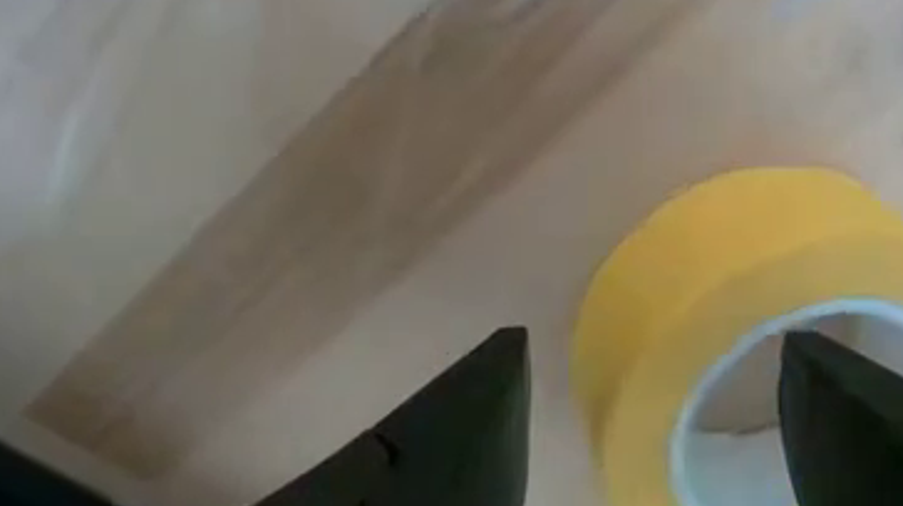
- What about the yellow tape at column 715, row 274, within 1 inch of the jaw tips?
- Yes.
